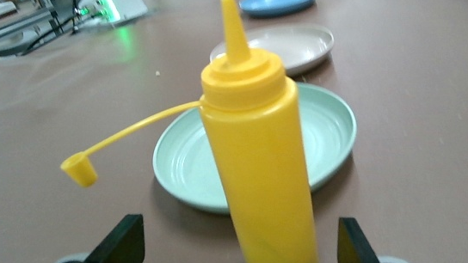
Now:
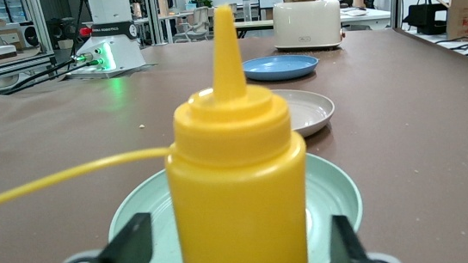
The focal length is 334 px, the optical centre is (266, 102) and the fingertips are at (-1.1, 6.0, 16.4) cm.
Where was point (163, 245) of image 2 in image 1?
[198, 169]
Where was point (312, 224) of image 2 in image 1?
[316, 143]
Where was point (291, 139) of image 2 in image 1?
[286, 86]
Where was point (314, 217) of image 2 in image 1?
[317, 137]
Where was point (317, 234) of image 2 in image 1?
[321, 150]
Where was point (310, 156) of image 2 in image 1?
[312, 88]
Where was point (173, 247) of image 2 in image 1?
[206, 169]
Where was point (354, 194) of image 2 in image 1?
[349, 117]
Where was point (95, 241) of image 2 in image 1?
[142, 175]
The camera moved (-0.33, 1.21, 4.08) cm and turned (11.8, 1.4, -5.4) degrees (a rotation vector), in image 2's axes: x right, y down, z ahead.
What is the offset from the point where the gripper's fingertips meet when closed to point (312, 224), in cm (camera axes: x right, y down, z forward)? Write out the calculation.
In image 1: (316, 143)
Lens distortion: small
With the camera's turn undone = (316, 143) rotated by (-11.8, -1.4, 5.4) degrees = (302, 220)
Shift in x = 302 - 312 = -10 px
Pixels from centre = 302 - 266 = 36 px
Depth = (focal length * move right - pixels from centre * move ahead) / shift = (334 * (-0.33) - 36 * 4.08) / (-10) = (-110.22 - 146.88) / (-10) = -257.1 / (-10) = 25.7 cm
Right of the camera = (x - centre x) * depth / focal length = (312 - 266) * 25.7 / 334 = 3.5 cm
Down from the camera = (y - centre y) * depth / focal length = (224 - 102) * 25.7 / 334 = 9.4 cm
Offset = (right, down, depth) - fingertips = (3.5, 9.4, 25.7) - (-1.1, 6.0, 16.4) = (4.6, 3.4, 9.3) cm
Would the fingertips close on that exact spot? no
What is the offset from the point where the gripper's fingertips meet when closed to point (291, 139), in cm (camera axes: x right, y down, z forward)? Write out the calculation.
In image 1: (286, 86)
Lens distortion: small
With the camera's turn undone = (286, 86) rotated by (-11.8, -1.4, 5.4) degrees = (276, 157)
Shift in y = 157 - 139 = 18 px
Pixels from centre = 157 - 102 = 55 px
Depth = (focal length * move down - pixels from centre * move ahead) / shift = (334 * 1.21 - 55 * 4.08) / 18 = (404.14 - 224.4) / 18 = 179.74 / 18 = 10.0 cm
Right of the camera = (x - centre x) * depth / focal length = (291 - 266) * 10.0 / 334 = 0.7 cm
Down from the camera = (y - centre y) * depth / focal length = (139 - 102) * 10.0 / 334 = 1.1 cm
Offset = (right, down, depth) - fingertips = (0.7, 1.1, 10.0) - (-1.1, 6.0, 16.4) = (1.8, -4.9, -6.4) cm
Would the fingertips close on that exact spot? no
